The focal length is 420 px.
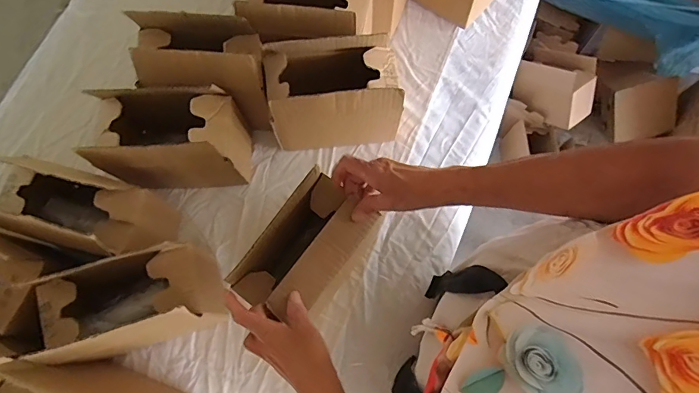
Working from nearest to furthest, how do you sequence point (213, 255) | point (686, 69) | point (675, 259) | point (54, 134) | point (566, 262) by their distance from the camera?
point (675, 259)
point (566, 262)
point (213, 255)
point (54, 134)
point (686, 69)

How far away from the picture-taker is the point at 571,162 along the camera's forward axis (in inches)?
14.28

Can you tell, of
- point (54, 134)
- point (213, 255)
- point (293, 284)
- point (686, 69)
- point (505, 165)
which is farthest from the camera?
point (686, 69)

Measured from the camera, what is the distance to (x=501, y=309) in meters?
0.25

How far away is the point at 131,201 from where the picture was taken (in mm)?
525

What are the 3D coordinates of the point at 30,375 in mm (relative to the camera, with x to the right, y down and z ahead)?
(-336, 188, 444)

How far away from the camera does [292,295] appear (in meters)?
0.48

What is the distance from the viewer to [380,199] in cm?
48.5

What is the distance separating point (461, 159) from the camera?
2.239ft

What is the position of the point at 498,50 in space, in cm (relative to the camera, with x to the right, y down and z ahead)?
(26.0, -25.5, 73.9)

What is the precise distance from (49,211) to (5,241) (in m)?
0.09

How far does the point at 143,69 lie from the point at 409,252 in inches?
17.86

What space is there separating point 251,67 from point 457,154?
34.6 centimetres

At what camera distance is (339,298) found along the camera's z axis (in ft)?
2.00

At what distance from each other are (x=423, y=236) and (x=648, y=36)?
1205 mm

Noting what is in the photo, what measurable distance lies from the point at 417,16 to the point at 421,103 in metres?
0.18

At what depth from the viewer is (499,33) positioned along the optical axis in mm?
761

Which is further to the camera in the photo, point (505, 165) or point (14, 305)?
point (14, 305)

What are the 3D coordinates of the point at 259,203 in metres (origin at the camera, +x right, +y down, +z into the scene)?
(-0.140, 0.012, 0.653)

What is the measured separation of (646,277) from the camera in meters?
0.20

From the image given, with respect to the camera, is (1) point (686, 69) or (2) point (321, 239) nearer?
(2) point (321, 239)

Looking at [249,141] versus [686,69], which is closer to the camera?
[249,141]

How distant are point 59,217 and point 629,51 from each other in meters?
1.68
